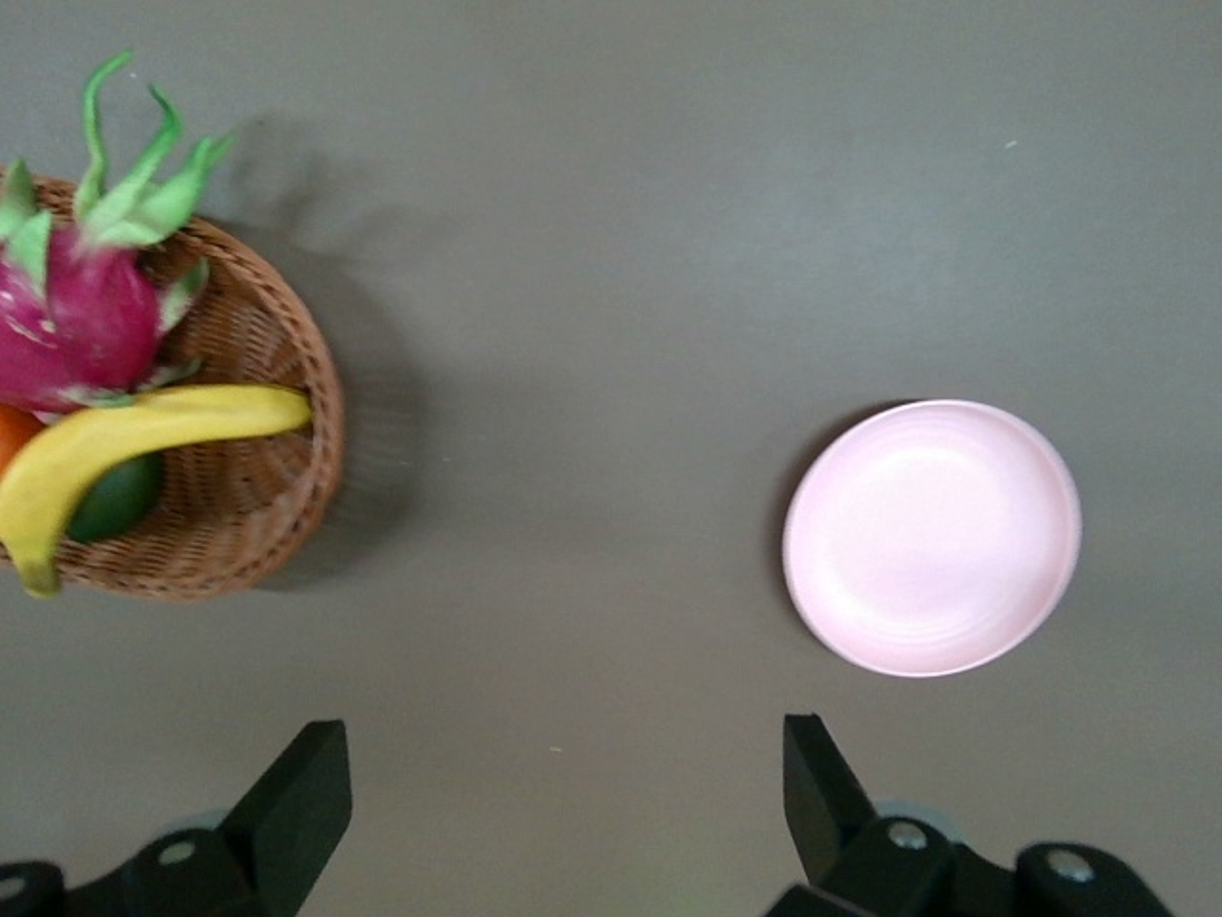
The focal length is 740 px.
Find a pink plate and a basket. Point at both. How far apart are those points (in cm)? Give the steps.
Pink plate: pixel (936, 524), depth ~ 51.3 cm
Basket: pixel (243, 501), depth ~ 50.9 cm
Gap across the image ~ 48.1 cm
Depth gap = 51.3 - 50.9 = 0.4 cm
Total distance = sqrt(gap across the image**2 + depth gap**2) = sqrt(48.1**2 + 0.4**2) = 48.1 cm
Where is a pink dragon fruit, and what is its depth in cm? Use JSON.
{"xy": [86, 323], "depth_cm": 39.8}
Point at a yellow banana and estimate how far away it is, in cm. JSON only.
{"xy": [58, 467], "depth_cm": 41.9}
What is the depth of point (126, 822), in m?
0.58
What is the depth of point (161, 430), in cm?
43.6
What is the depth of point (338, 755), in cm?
14.6
